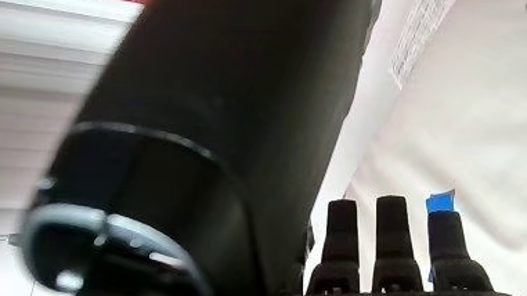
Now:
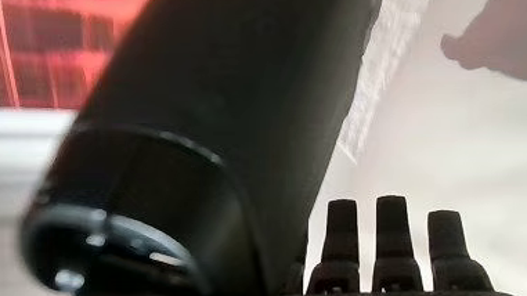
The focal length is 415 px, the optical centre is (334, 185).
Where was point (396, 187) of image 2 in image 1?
[427, 124]
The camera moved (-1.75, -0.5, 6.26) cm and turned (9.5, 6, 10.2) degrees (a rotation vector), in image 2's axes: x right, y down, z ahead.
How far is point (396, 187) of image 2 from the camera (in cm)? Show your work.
Match in image 1: (427, 124)
Lens distortion: small
Without the rotation = (427, 124) rotated by (-9.5, -6, -10.2) degrees = (376, 182)
Shift in x = 376 − 396 = -20 px
Pixels from centre = 376 − 334 = 42 px
Depth = (focal length × move right − pixels from centre × move ahead) ÷ shift = (415 × (-1.75) − 42 × 6.26) ÷ (-20) = (-726.25 − 262.92) ÷ (-20) = -989.17 ÷ (-20) = 49.5 cm
